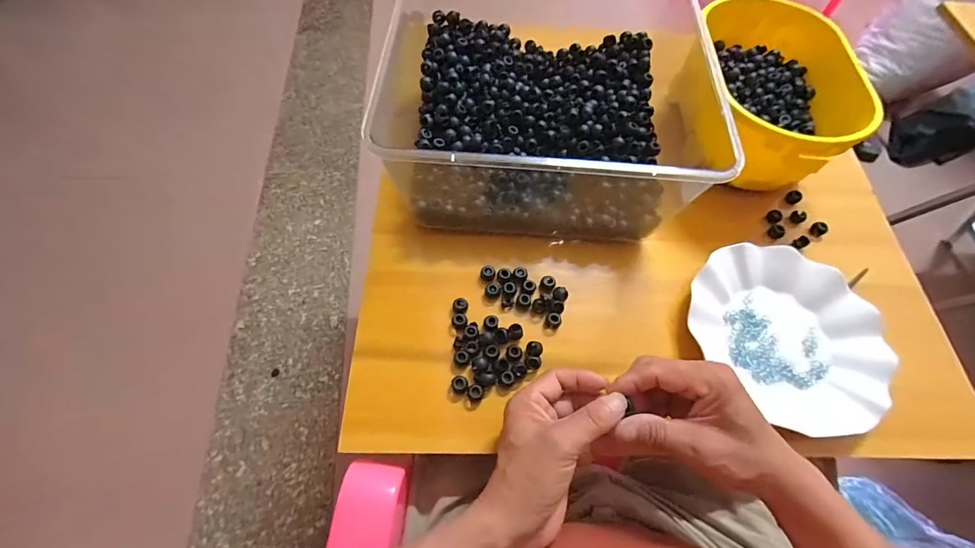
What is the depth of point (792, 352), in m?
0.388
